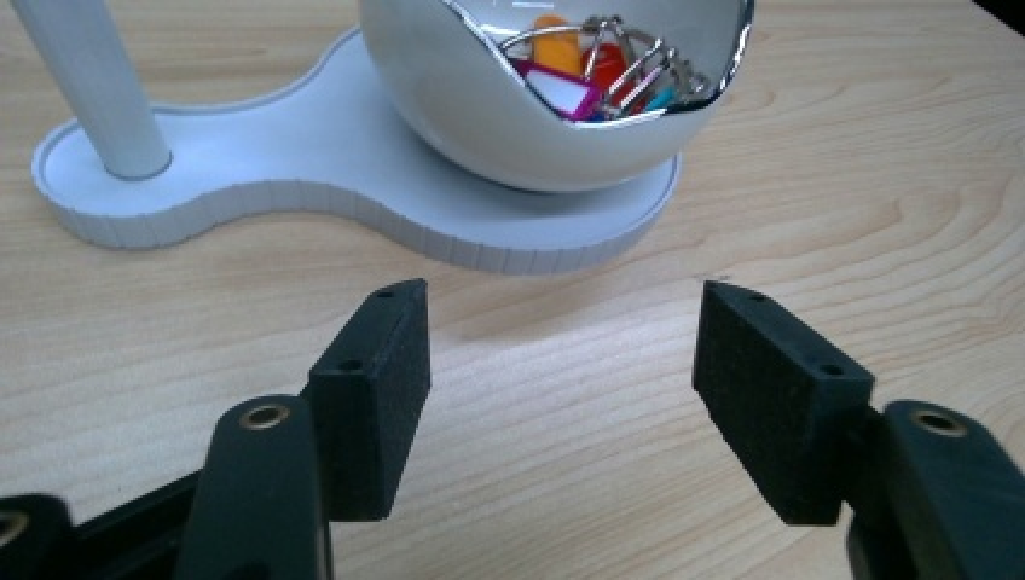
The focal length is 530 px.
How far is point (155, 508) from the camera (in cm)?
6.1
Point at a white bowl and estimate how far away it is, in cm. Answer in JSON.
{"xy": [467, 102], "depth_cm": 15.3}
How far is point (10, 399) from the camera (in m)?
0.145
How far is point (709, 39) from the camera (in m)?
0.199
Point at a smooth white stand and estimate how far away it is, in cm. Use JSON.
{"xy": [310, 148], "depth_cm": 20.1}
